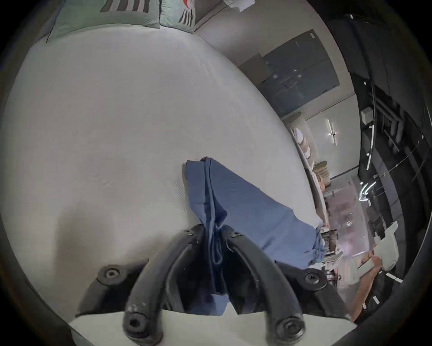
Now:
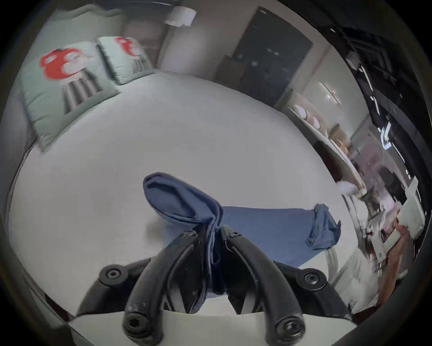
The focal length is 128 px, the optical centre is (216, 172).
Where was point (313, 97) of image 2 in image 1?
[315, 128]
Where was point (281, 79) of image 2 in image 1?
[295, 100]
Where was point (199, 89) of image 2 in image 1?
[231, 70]
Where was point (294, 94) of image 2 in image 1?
[299, 118]
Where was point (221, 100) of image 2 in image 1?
[248, 90]
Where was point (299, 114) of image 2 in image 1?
[296, 137]
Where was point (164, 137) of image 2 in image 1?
[205, 89]
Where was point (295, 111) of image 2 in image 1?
[294, 133]
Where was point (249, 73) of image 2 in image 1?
[269, 81]
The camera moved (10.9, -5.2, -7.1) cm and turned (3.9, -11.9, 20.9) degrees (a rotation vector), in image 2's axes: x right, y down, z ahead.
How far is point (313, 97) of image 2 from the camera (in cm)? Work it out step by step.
Match in image 1: (315, 128)
Lens distortion: too large to triangulate
Depth ≈ 229.3 cm
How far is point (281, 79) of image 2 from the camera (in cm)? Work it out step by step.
Match in image 1: (295, 100)
Lens distortion: too large to triangulate
Depth ≈ 210.6 cm
